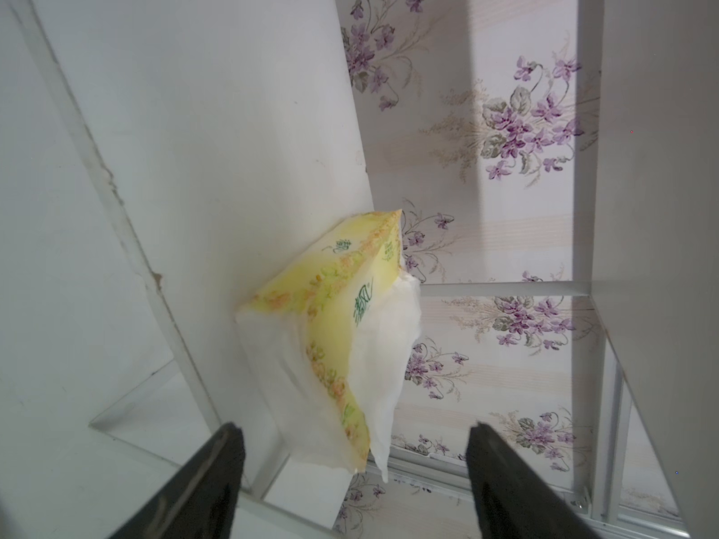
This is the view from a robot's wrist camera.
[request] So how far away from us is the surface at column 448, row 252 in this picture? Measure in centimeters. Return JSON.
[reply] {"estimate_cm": 43.7}
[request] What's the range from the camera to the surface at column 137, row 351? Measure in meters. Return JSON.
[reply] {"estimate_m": 0.245}
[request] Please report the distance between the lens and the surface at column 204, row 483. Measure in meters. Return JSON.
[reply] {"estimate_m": 0.072}
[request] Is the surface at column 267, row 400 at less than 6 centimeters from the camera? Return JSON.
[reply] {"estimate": false}
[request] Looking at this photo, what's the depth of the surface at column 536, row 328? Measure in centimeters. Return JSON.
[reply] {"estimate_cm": 43.3}
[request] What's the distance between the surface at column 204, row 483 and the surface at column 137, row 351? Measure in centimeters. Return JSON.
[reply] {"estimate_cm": 22.8}
